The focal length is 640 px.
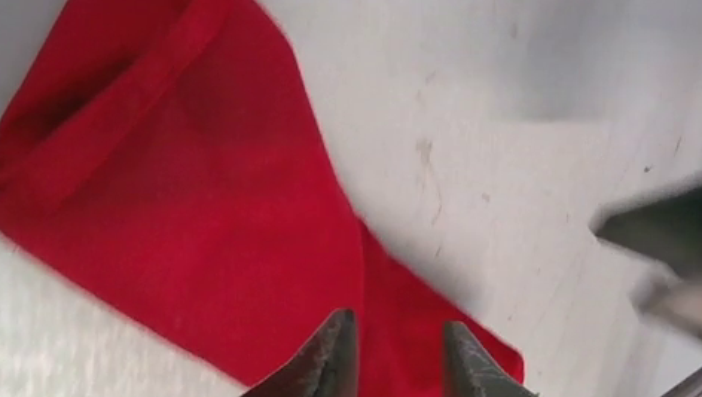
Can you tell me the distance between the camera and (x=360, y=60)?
0.231 m

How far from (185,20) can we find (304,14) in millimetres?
56

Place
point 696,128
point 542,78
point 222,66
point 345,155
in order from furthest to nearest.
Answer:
point 696,128 > point 542,78 > point 345,155 > point 222,66

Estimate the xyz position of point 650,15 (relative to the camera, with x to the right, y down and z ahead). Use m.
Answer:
(0.174, -0.106, 0.367)

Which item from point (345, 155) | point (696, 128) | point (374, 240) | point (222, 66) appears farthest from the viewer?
point (696, 128)

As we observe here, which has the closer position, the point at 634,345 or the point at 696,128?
the point at 696,128

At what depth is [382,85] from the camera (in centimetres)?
24.1

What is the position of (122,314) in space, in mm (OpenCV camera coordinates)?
(-66, 34, 188)

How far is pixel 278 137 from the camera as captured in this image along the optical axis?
0.195 m

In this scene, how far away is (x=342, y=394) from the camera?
108 mm

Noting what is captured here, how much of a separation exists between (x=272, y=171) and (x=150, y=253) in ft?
0.141

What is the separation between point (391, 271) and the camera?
267 millimetres

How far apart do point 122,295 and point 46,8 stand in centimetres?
7.5

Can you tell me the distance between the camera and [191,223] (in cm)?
17.9

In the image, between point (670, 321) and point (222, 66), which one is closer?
point (222, 66)

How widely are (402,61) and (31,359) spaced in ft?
0.516

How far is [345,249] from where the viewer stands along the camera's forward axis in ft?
0.755

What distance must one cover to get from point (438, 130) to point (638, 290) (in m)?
0.312

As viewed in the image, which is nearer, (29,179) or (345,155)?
(29,179)

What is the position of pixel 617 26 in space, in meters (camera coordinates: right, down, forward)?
(0.145, -0.094, 0.345)

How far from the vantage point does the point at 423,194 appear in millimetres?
274

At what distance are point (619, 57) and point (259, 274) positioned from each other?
25.8cm

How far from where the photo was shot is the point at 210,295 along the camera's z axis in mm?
194
